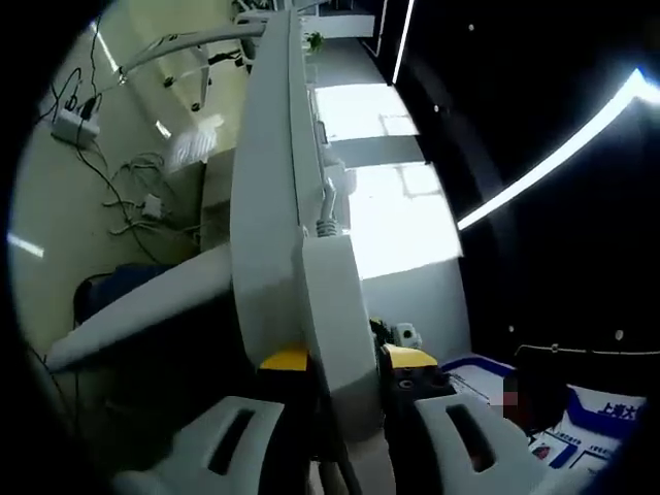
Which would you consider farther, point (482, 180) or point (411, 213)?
point (411, 213)

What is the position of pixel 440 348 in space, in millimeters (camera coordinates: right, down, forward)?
(1342, 1414, 2609)

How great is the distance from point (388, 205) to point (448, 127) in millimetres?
1551

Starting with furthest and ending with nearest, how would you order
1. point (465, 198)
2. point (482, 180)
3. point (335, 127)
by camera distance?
point (335, 127), point (465, 198), point (482, 180)

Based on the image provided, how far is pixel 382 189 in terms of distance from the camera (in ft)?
9.760

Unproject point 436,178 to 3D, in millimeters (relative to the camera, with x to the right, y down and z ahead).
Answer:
(1424, -1073, 3058)

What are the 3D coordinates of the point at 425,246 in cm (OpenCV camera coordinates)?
(108.2, -0.9, 280.3)

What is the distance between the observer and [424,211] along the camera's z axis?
291.3 cm

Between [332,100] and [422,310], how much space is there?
3.948 meters

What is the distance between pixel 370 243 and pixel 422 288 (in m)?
0.906

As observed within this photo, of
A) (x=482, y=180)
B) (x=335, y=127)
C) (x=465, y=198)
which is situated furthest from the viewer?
(x=335, y=127)

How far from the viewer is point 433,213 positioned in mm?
2908

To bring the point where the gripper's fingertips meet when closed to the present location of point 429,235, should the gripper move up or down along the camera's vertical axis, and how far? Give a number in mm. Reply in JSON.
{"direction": "up", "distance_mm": 216}

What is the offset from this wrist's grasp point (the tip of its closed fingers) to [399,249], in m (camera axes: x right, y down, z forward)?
(0.711, -0.032, 2.660)

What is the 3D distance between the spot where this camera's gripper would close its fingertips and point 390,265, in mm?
2677

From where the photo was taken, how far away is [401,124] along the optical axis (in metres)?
3.375

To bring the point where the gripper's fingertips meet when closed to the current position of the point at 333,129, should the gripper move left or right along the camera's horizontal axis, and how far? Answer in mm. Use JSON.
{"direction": "left", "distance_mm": 199}

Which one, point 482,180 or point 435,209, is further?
point 435,209

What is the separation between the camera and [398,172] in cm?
305.8

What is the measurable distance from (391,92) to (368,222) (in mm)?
3086

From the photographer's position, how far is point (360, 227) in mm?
2832

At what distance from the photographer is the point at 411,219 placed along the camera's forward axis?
113.60 inches

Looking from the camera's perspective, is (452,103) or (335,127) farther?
(335,127)

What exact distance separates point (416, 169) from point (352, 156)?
1010 mm

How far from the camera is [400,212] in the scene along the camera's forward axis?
114.10 inches

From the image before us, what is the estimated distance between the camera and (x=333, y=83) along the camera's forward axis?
3620 mm

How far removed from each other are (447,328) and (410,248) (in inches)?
49.64
